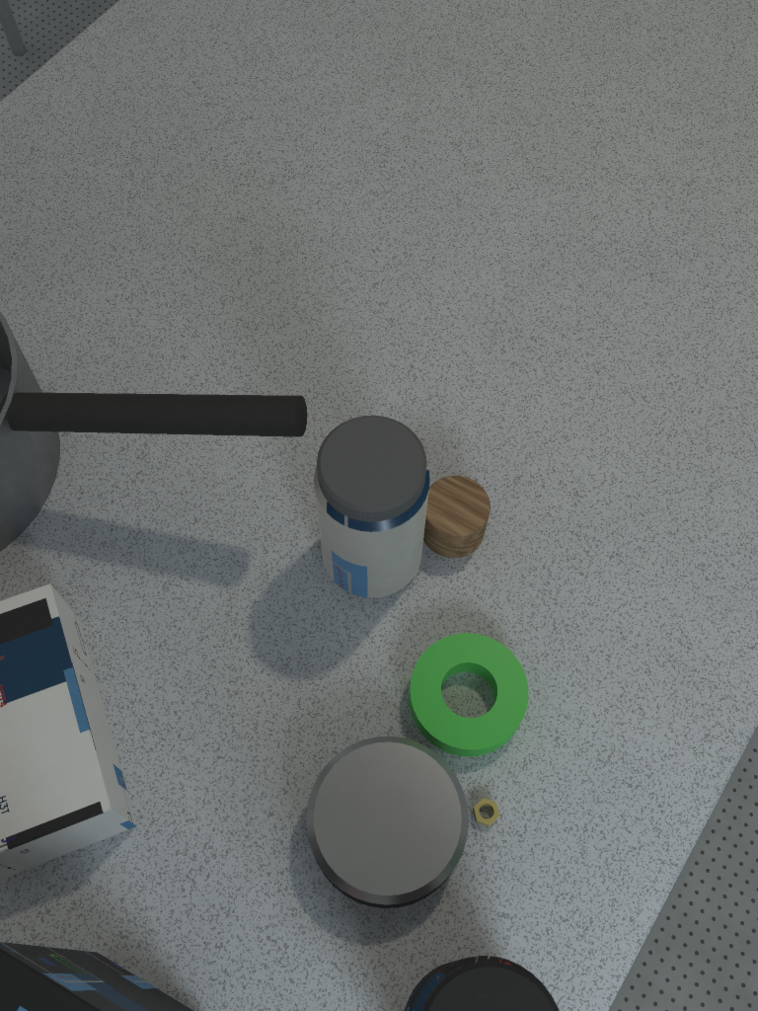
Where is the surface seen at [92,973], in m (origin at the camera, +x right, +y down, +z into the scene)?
(-0.126, 0.206, 0.437)

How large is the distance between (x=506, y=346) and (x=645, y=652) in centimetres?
23.0

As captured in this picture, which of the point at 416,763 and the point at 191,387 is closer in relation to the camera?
the point at 416,763

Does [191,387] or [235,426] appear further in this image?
[191,387]

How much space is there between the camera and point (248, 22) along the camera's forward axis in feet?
2.704

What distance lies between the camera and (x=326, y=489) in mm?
502

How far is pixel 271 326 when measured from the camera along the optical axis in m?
0.693

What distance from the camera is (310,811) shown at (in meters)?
0.520

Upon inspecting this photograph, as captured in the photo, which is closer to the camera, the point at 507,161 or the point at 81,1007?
the point at 81,1007

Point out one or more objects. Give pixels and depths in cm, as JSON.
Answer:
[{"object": "cylinder", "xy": [456, 516], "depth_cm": 59.2}, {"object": "jar", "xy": [371, 505], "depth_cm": 49.6}]

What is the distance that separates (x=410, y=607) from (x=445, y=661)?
47 millimetres

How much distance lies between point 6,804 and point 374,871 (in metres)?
0.187

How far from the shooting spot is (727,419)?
0.662m

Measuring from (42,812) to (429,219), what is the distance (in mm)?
481

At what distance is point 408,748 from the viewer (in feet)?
1.747

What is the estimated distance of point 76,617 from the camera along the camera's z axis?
0.590m

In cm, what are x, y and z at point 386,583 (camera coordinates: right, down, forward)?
(0.4, 4.5, 58.1)

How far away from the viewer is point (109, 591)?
607mm
